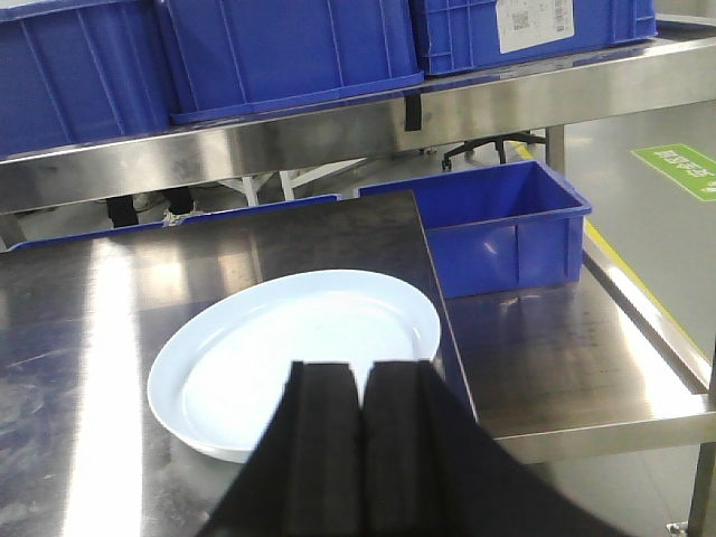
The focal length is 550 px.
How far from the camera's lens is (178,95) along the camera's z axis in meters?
0.764

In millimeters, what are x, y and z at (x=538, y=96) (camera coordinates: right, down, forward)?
(182, -159, 584)

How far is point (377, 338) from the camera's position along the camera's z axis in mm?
376

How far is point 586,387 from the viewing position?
0.890 meters

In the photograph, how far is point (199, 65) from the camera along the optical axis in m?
0.746

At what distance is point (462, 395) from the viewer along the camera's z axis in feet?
1.046

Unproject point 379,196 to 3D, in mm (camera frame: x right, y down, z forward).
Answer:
(20, -60, 625)

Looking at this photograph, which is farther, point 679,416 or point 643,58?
point 679,416

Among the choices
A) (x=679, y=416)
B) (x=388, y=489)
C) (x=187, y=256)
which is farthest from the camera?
(x=679, y=416)

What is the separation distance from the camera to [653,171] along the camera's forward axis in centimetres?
218.9

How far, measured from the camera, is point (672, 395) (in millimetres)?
839

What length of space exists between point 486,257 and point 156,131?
706 mm

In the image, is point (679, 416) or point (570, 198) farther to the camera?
point (570, 198)

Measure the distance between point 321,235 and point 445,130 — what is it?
0.585 feet

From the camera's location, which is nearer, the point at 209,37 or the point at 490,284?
the point at 209,37

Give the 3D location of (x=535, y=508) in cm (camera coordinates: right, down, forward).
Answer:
(2.1, 3.2, 7.0)

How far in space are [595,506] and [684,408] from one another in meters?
0.427

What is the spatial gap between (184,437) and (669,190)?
2.230 m

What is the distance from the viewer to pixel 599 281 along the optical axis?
1.161 metres

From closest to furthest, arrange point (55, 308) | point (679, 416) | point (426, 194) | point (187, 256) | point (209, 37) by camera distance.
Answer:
point (55, 308) → point (187, 256) → point (209, 37) → point (679, 416) → point (426, 194)

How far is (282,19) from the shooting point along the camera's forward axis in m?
0.726

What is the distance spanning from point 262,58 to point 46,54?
25.1cm

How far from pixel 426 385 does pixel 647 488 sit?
1.252 m
